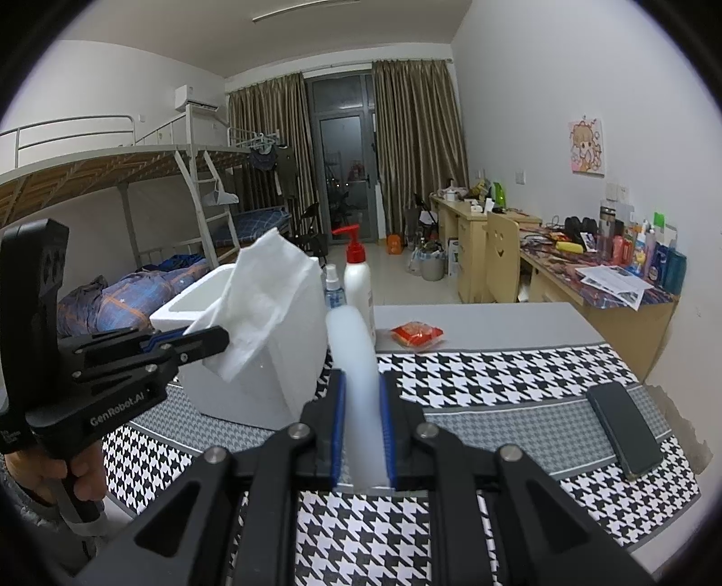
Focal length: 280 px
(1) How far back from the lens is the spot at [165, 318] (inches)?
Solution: 9.8
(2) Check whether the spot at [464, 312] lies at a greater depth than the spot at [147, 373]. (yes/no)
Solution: Yes
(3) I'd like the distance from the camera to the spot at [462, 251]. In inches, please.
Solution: 77.5
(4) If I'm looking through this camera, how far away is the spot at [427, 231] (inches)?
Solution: 118.9
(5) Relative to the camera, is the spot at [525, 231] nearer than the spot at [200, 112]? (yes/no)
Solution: Yes
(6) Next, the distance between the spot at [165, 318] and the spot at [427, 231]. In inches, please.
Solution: 120.4
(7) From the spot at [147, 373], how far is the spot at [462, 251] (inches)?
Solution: 82.8
